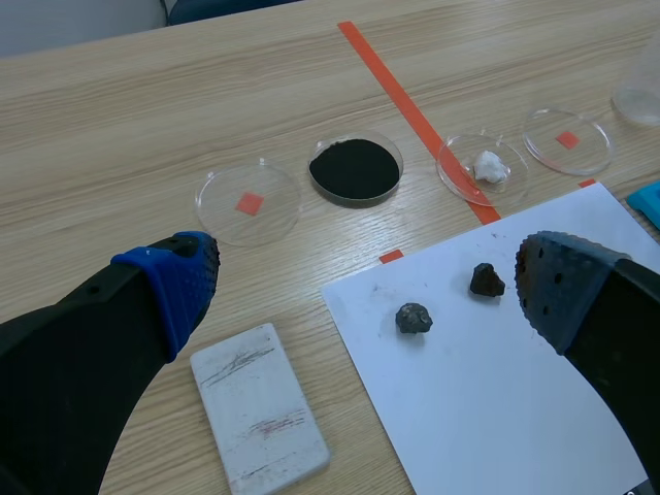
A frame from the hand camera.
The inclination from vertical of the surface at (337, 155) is 87°.
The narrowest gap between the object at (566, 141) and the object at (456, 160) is 1.7 centimetres.
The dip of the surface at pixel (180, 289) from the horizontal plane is 76°.
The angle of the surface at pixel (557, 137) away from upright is 90°.
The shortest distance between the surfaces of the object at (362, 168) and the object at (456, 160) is 3.2 centimetres.
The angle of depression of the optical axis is 59°.
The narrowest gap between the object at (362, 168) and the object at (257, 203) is 1.4 centimetres.
